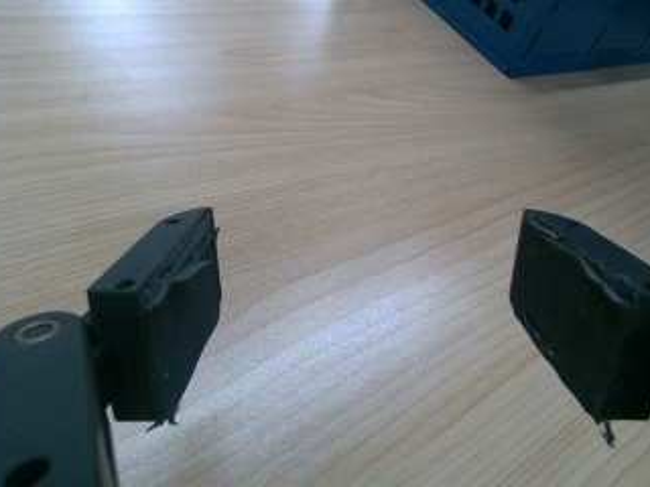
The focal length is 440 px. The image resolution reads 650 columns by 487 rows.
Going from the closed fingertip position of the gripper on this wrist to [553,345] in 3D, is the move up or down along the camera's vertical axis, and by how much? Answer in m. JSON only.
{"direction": "down", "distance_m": 0.026}

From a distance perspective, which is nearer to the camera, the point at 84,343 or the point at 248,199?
the point at 84,343

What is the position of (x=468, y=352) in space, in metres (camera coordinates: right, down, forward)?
(0.058, 0.044, 0.176)

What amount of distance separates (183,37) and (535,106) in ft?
0.805

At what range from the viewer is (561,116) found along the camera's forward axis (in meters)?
0.316

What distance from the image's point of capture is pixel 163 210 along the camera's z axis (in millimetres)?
187

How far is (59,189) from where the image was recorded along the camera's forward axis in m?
0.182

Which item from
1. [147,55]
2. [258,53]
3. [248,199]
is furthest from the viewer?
[258,53]

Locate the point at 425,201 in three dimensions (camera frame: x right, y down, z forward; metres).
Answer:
(0.052, -0.021, 0.226)

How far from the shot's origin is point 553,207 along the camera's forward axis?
24.7 centimetres

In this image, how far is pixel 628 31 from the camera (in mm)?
361

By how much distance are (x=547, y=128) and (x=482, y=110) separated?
4.9cm

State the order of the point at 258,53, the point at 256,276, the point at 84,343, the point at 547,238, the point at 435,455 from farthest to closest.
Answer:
the point at 258,53, the point at 256,276, the point at 435,455, the point at 547,238, the point at 84,343

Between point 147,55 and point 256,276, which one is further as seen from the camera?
point 147,55

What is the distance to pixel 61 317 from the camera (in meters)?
0.074

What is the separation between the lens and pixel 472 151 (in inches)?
10.37

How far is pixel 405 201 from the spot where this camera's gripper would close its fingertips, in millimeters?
121

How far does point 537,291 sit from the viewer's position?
0.096 metres

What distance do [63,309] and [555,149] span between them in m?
0.289

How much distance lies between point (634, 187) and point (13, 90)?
35.7 centimetres

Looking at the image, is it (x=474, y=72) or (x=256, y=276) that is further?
(x=474, y=72)

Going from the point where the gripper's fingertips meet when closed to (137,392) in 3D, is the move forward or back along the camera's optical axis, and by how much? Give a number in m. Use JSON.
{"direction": "back", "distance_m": 0.032}

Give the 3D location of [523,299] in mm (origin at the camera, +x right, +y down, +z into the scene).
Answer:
(47, 13, 102)

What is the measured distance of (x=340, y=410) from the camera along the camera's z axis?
0.151 meters

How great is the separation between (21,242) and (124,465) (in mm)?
91

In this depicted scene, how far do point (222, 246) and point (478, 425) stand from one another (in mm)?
120

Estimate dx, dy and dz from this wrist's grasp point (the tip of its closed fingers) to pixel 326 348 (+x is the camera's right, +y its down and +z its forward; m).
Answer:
(-0.008, 0.043, 0.057)
